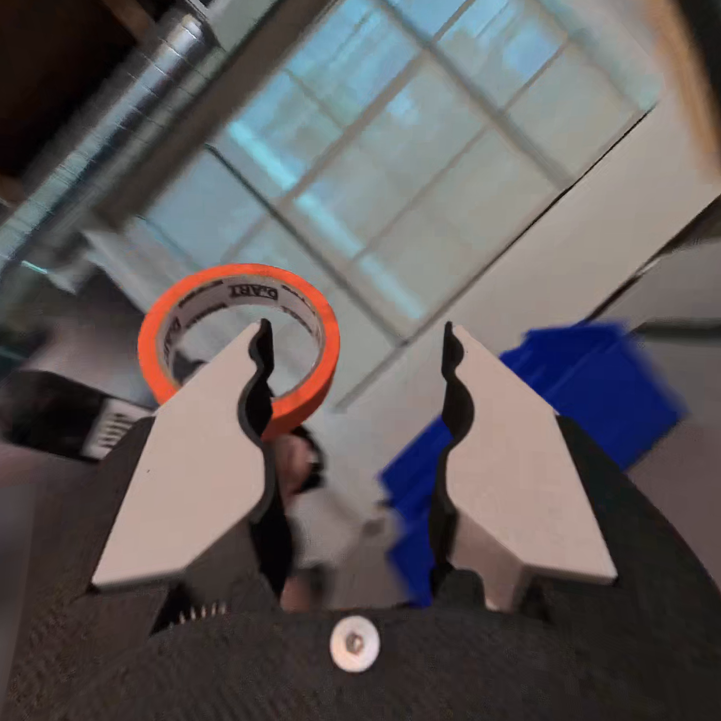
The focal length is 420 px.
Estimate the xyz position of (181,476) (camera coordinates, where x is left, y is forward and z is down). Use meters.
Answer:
(0.033, 0.077, 0.021)

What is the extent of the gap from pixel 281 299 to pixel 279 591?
0.593 ft

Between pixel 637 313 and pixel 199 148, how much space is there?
3.193m

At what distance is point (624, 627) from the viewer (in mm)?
56

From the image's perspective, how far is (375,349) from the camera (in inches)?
118.16

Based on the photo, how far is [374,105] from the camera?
9.394 ft

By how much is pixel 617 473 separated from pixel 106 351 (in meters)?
1.739

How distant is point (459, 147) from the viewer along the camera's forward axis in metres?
2.841

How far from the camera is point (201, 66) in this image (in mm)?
2241

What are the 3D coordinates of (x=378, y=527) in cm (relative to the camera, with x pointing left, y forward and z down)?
(-3.0, 71.4, 28.2)

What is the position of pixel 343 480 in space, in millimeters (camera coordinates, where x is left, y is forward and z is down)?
(119, 2815, 796)

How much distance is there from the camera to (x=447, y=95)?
2.817 meters

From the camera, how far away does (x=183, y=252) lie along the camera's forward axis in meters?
3.052

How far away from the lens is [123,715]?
0.148ft

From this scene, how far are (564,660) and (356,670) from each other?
0.025 m

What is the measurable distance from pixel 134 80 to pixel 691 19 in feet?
8.769

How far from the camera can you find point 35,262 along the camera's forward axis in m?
2.454
